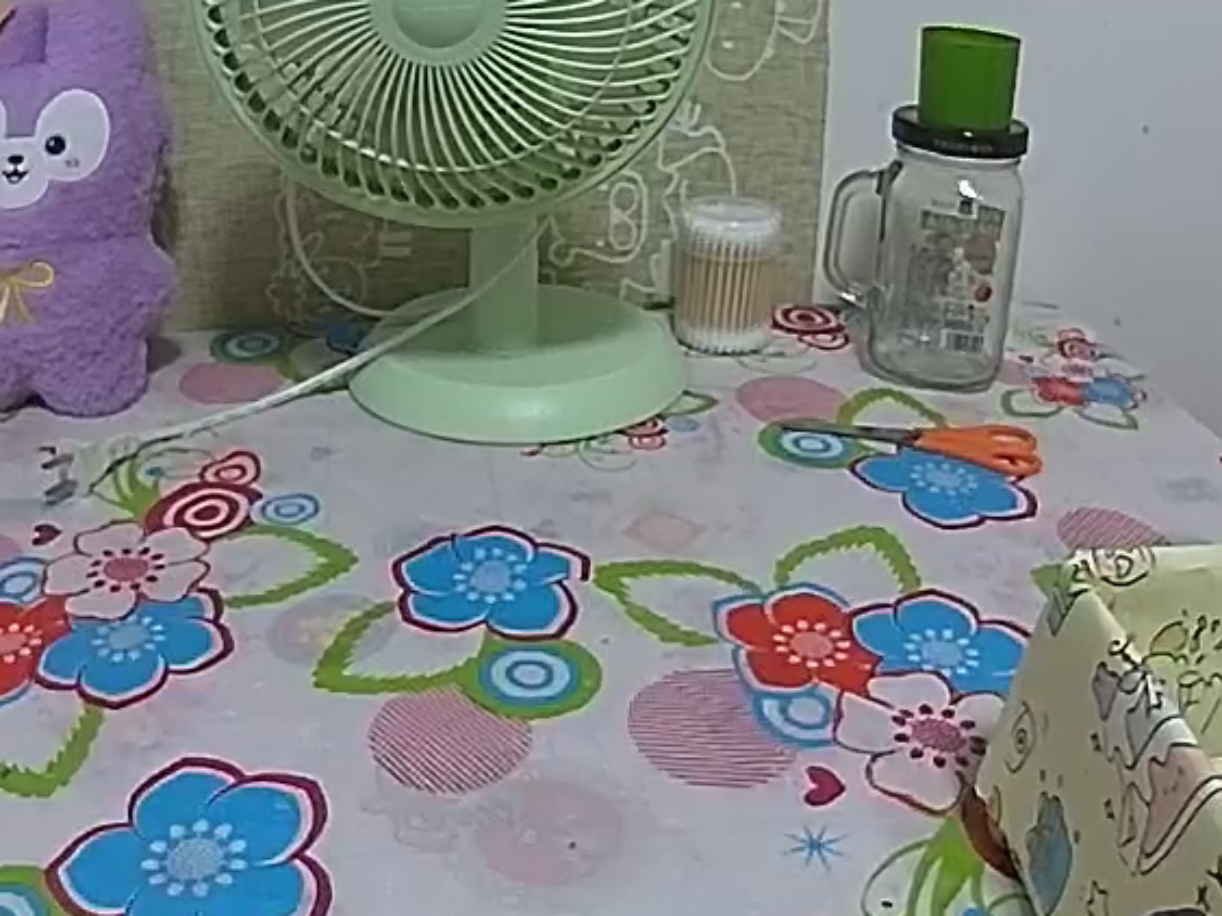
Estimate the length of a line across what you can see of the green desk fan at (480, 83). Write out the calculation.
True size ≈ 19.9 cm
Edges: (212, 64), (680, 98)
Apparent size = sqrt((680 - 212)^2 + (98 - 64)^2) = 469 px
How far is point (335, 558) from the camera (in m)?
0.536
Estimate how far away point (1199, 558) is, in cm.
34.5
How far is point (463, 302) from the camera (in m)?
0.655
